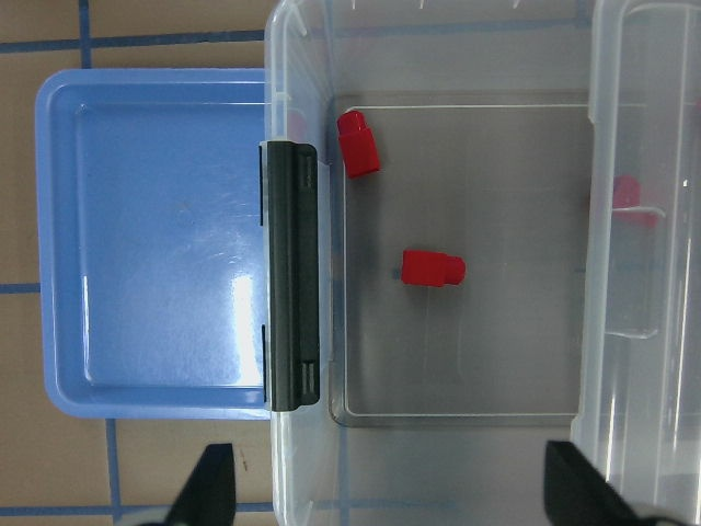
(1) Between point x=300, y=218 and point x=112, y=182, which is nearer the lens?
Solution: Point x=300, y=218 sits closer.
(2) Tell me how far into the scene point x=443, y=130 sits, measured from the camera.
Solution: Roughly 491 millimetres.
(3) How far does point x=98, y=132 lie from the point of view of this shot?
Solution: Depth: 504 millimetres.
(4) how far away is point x=251, y=174 from the camera in this shot
Solution: 504 millimetres, roughly.
(5) Tell me how far into the scene point x=165, y=374 sits, measured from the camera.
Solution: Approximately 518 millimetres.
(6) I want to know how far point x=251, y=174 is from point x=112, y=182.
Solution: roughly 140 millimetres
